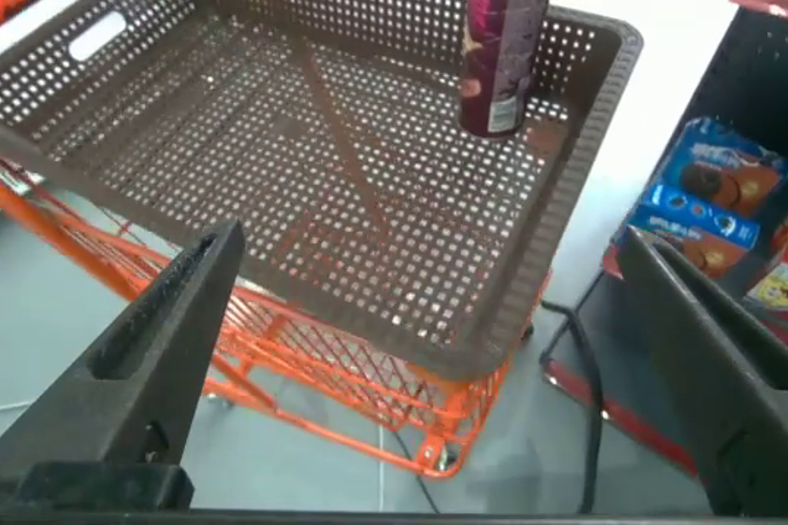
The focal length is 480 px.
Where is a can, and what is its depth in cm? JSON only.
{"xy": [501, 87], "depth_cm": 39.9}
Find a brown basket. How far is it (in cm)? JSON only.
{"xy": [260, 109], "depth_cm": 50.6}
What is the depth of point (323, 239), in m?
0.415
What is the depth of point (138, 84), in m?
0.539
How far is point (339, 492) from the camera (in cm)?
107.1
